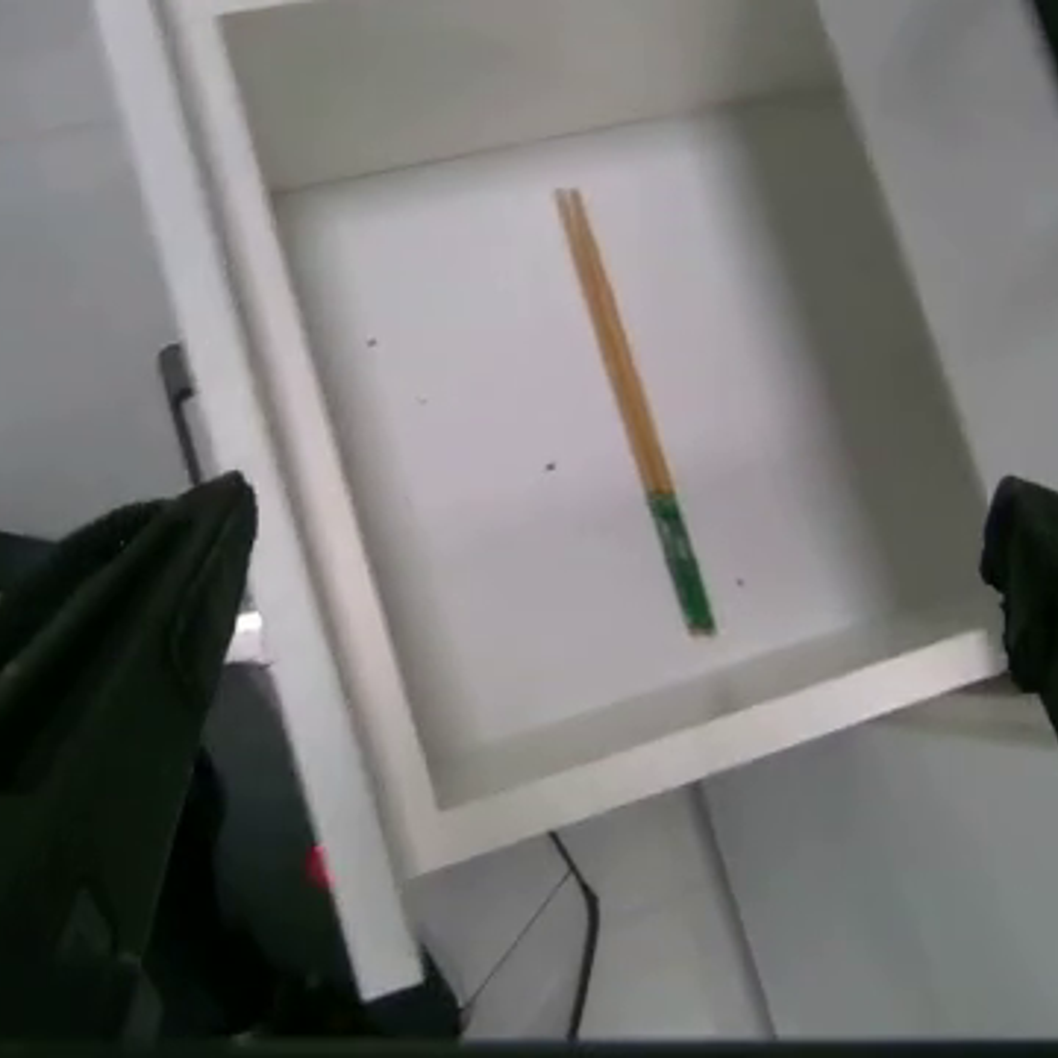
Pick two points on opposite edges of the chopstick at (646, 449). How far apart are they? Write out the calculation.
True size ≈ 23.8 cm
Opposite edges: (565, 188), (704, 634)
Size in pixels = √((704 - 565)² + (634 - 188)²) = 467 px
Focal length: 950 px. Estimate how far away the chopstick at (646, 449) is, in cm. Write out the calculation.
Depth = focal length × true size / size in pixels = 950 × 23.8 / 467 = 48.4 cm
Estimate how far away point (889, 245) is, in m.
0.505
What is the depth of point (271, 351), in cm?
32.8
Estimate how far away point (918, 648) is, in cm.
35.6
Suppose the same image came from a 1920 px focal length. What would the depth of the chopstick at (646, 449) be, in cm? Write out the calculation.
Depth = focal length × true size / size in pixels = 1920 × 23.8 / 467 = 97.9 cm
